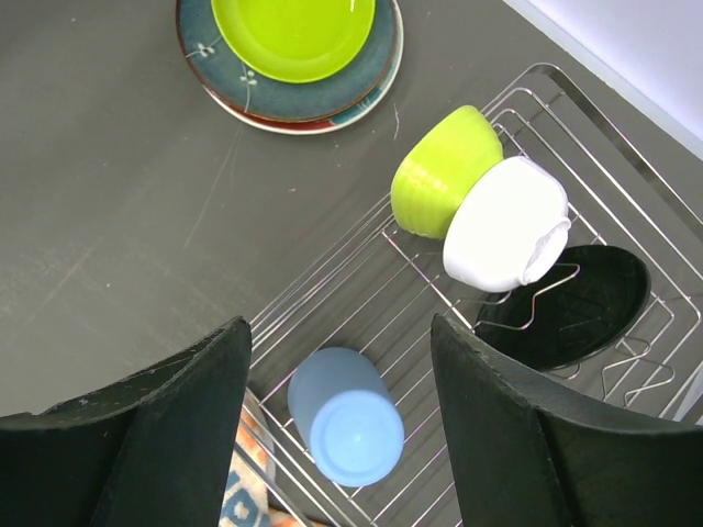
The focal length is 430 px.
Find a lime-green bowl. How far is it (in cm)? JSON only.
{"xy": [441, 175], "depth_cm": 30.8}
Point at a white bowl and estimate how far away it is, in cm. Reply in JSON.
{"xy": [506, 224], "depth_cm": 30.1}
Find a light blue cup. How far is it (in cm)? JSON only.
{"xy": [346, 417], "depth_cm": 26.7}
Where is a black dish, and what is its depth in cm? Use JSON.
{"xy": [572, 290], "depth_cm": 38.4}
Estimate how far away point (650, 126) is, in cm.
49.7
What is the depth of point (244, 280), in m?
0.420
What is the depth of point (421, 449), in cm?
42.2
